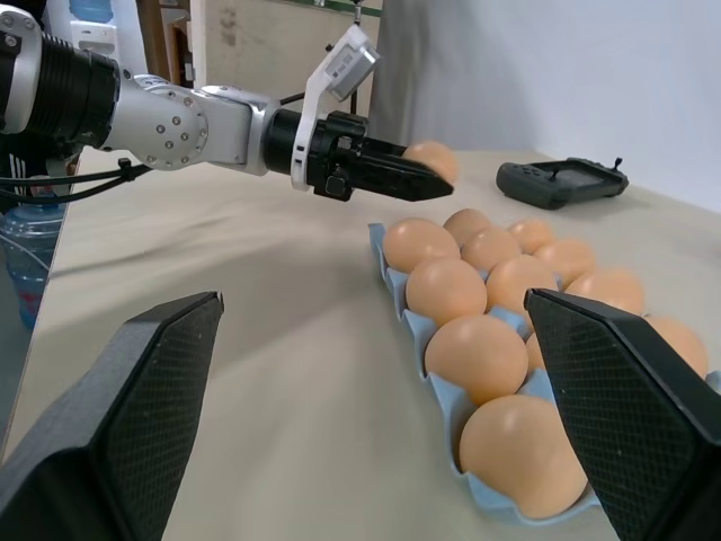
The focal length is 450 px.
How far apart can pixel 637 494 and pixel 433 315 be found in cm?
16.7

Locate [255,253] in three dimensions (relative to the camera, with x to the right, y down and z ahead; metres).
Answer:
(-0.076, -0.012, 0.347)

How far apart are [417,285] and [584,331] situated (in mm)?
157

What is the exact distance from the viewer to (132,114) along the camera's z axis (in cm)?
26.9

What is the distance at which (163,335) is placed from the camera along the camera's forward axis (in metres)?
0.073

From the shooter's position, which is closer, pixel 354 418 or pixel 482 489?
pixel 482 489

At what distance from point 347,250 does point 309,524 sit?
0.238 m

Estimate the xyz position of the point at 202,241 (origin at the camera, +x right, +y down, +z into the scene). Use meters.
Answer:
(-0.120, -0.021, 0.354)

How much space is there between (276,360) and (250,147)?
16.4 centimetres

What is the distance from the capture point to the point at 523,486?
5.74 inches

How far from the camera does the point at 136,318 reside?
79 mm

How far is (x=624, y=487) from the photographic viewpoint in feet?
0.223

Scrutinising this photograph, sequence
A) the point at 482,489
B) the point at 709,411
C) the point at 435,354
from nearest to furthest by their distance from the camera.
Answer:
the point at 709,411 → the point at 482,489 → the point at 435,354

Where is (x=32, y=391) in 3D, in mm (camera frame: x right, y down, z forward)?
(-145, 56, 200)

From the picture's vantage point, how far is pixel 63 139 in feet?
0.860

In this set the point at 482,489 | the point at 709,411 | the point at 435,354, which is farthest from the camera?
the point at 435,354

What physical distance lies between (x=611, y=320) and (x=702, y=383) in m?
0.016

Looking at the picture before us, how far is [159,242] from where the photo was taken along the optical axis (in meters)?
0.344

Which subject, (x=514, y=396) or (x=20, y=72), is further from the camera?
(x=20, y=72)

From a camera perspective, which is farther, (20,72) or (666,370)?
(20,72)

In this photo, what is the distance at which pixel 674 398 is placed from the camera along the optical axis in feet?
0.197

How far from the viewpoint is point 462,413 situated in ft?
0.577

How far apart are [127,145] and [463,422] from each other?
0.834 feet
